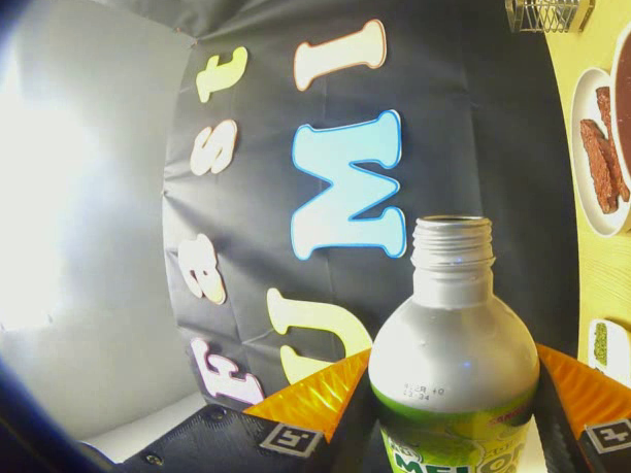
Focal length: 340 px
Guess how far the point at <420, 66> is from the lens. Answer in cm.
60.3 centimetres.
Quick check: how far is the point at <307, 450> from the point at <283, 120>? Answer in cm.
84.6 centimetres.
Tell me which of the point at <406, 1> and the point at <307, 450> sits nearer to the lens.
The point at <307, 450>.
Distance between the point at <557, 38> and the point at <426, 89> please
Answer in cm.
28.9 centimetres.
